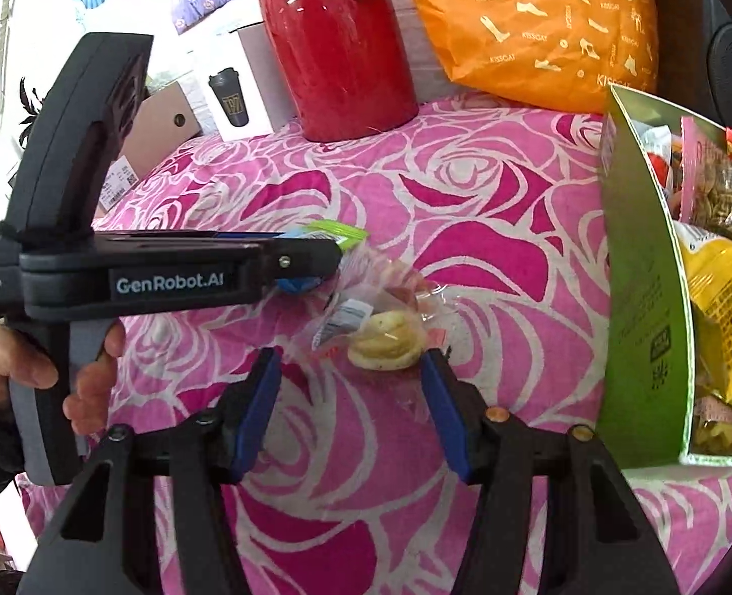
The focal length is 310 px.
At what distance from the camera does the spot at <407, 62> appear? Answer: around 0.247 meters
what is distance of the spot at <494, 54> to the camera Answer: around 0.179 meters
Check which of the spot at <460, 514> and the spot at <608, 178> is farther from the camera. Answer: the spot at <608, 178>
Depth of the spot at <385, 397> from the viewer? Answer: around 0.128 meters
